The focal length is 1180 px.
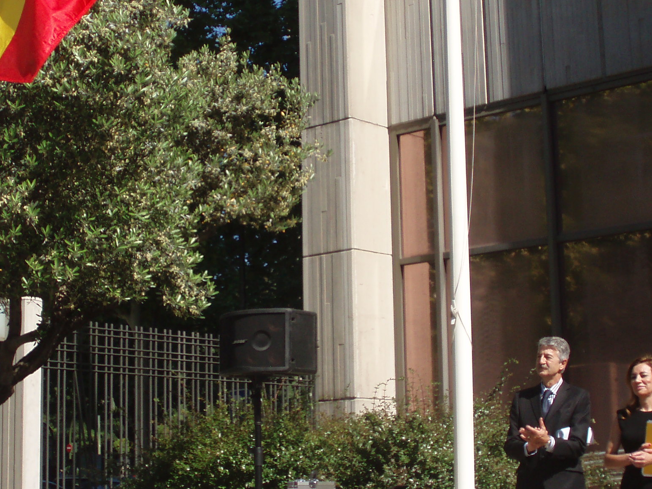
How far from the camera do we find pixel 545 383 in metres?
8.19

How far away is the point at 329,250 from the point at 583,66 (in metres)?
4.22

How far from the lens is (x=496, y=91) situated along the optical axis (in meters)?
16.1

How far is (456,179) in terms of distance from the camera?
1037cm

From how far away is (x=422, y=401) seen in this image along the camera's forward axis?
1557 centimetres

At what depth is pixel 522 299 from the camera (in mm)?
15813

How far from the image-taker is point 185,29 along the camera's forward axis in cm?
2472

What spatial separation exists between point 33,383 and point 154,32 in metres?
6.62

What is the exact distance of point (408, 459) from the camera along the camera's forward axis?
11703mm

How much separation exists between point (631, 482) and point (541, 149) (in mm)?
8542

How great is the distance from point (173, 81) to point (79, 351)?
5.66 m

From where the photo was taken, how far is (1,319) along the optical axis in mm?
15984

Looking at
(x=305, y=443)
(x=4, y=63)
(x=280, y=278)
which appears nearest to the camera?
(x=4, y=63)

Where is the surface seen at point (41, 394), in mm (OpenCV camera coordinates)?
(-3687, 1948, 15143)

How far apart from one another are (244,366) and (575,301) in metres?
8.28

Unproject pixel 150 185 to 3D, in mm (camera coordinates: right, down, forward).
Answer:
(-1468, -492, 9762)

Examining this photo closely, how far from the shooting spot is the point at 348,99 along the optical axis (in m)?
16.6

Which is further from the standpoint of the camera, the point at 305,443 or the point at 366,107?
the point at 366,107

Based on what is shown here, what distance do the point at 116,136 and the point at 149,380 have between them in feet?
20.4

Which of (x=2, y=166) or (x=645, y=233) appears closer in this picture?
(x=2, y=166)

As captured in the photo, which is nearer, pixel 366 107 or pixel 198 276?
pixel 198 276

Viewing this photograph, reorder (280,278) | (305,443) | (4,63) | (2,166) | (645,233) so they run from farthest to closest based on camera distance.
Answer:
1. (280,278)
2. (645,233)
3. (305,443)
4. (2,166)
5. (4,63)

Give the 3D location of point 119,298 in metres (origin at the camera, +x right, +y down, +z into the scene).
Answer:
(-1.68, 0.44, 9.52)
